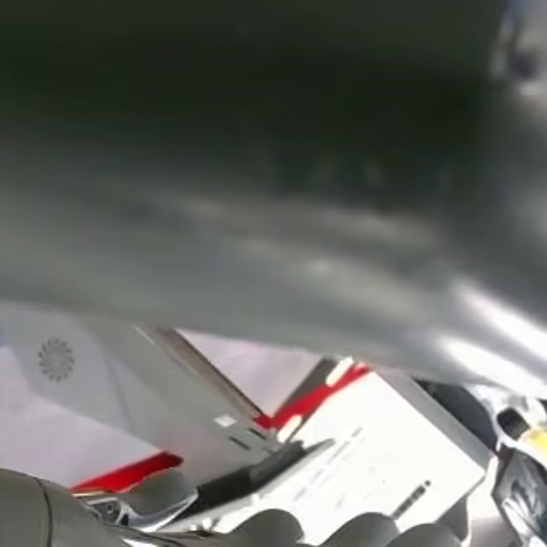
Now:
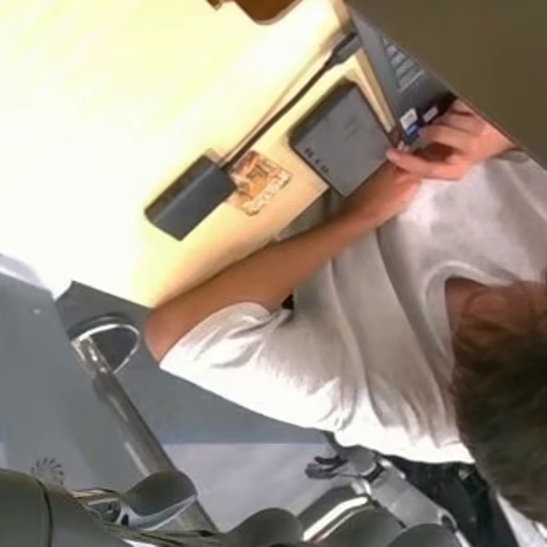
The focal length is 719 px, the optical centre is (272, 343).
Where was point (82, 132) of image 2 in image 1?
out of view
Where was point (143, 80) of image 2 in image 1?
out of view
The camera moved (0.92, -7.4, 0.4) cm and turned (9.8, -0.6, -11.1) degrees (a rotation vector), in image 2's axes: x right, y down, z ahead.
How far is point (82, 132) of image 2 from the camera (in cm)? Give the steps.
Match in image 1: out of view, so can't triangulate
Depth by eye: about 45.8 cm
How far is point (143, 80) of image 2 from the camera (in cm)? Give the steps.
Match in image 1: out of view, so can't triangulate
Depth by eye: about 45.5 cm
